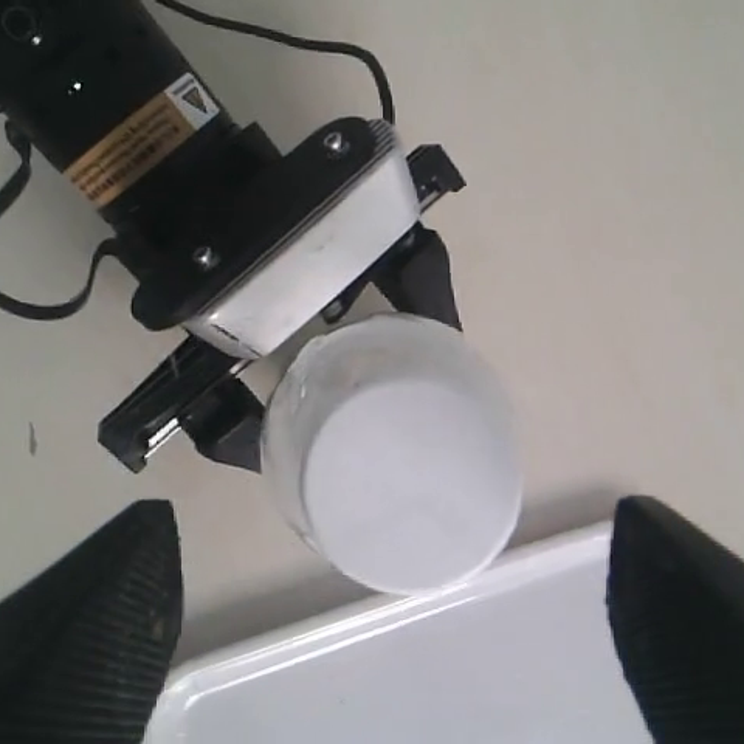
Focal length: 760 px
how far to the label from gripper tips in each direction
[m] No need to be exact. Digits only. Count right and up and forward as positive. -0.07, 0.05, 0.15
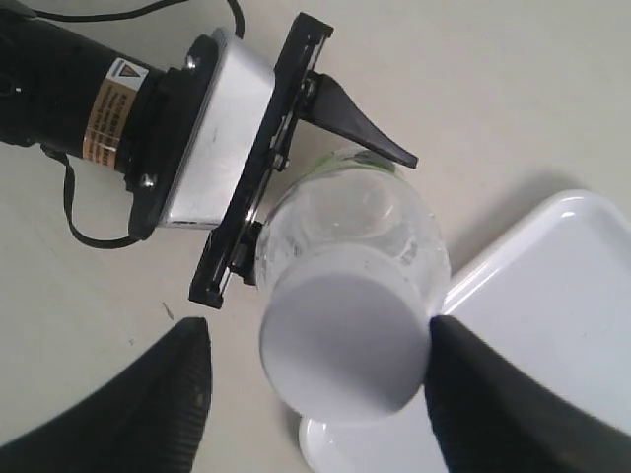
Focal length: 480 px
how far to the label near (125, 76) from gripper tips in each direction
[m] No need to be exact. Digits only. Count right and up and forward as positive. -0.09, 0.06, 0.14
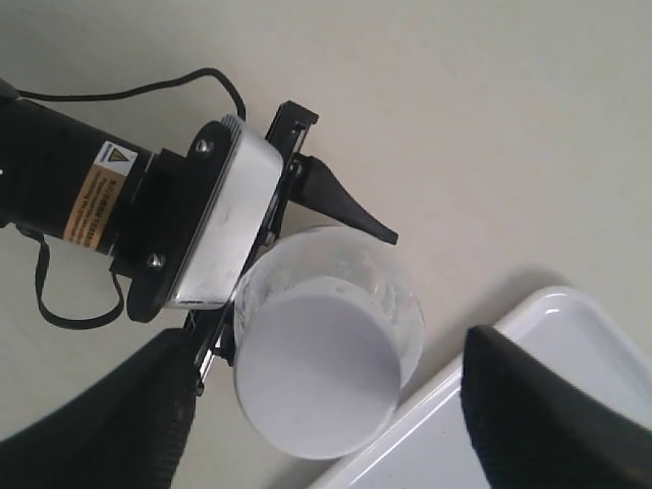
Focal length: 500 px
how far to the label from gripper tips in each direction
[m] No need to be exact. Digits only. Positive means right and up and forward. -0.10, 0.01, 0.13
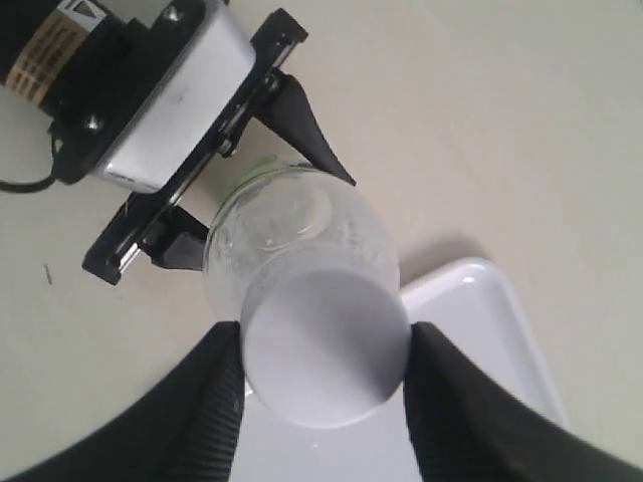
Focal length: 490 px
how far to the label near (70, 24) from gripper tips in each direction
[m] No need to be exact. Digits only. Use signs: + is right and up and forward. -0.11, 0.08, 0.13
